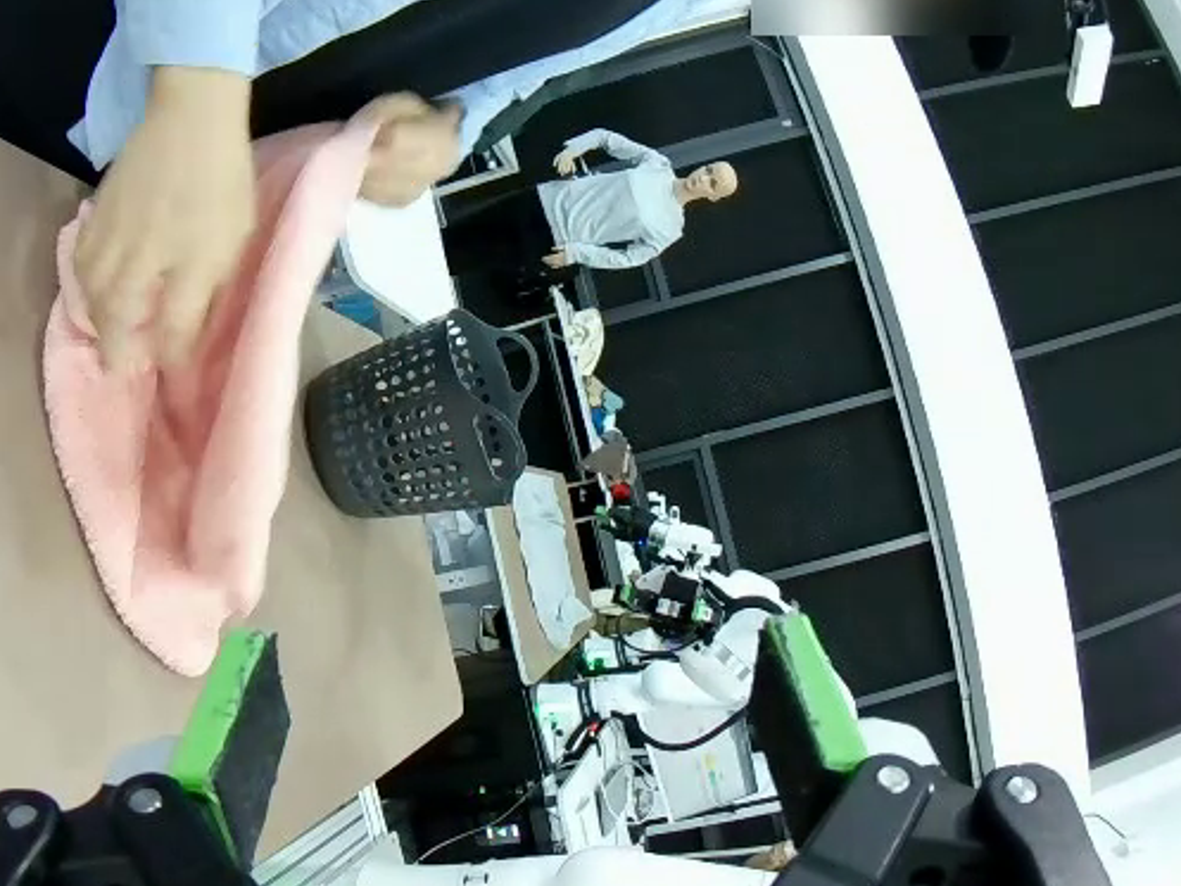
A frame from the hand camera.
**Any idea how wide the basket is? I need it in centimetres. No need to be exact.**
21

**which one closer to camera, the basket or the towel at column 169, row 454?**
towel

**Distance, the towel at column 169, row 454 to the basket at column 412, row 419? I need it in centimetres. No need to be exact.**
33

